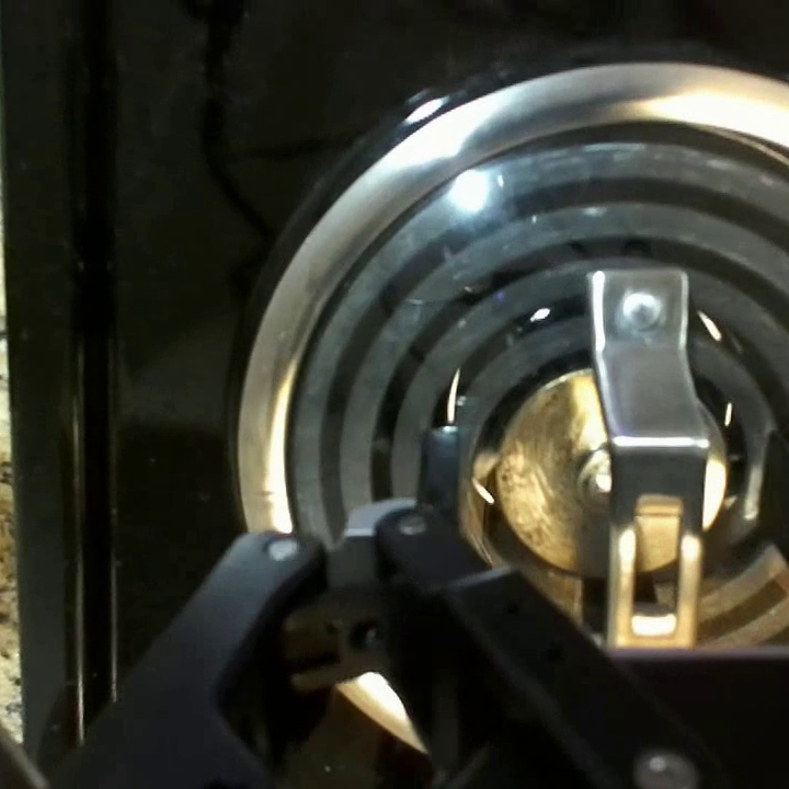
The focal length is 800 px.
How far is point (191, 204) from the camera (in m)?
0.18
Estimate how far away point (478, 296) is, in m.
0.17
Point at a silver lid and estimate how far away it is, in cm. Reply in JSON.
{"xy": [630, 94], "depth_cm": 16.0}
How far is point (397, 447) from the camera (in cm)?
18.7
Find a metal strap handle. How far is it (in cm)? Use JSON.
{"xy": [647, 407], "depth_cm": 15.2}
